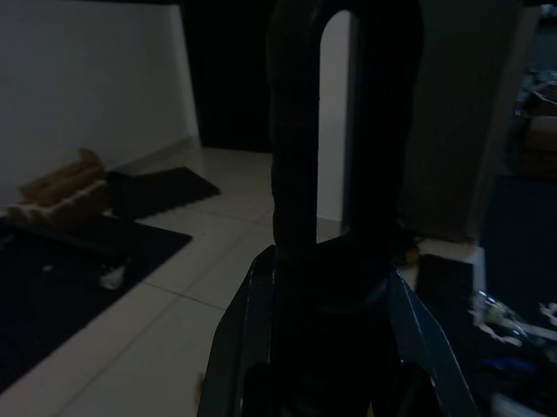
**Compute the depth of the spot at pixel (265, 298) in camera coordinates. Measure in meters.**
0.074 m

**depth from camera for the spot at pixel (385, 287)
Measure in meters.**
0.070 m

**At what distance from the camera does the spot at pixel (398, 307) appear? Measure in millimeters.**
71 mm

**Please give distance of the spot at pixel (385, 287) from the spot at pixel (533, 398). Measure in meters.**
1.052 m

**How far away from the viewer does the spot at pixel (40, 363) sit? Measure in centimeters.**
99.7 cm

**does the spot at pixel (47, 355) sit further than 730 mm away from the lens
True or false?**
true

